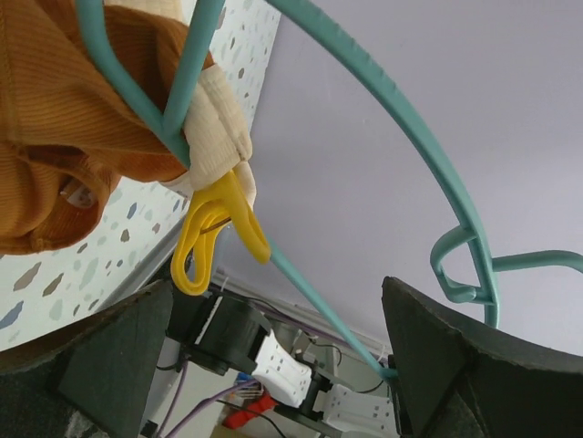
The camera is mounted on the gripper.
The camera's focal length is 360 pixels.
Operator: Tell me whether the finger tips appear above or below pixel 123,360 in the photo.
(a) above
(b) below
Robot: a
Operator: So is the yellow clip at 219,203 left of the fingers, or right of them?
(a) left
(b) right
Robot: a
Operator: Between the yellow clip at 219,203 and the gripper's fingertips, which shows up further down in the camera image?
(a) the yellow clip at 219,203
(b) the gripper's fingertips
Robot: b
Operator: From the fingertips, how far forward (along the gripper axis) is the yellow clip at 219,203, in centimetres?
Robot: 1.2 centimetres
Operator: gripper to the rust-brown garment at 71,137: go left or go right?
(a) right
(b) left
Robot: b
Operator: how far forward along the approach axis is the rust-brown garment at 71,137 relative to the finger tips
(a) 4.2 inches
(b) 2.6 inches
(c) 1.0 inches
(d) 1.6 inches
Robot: c
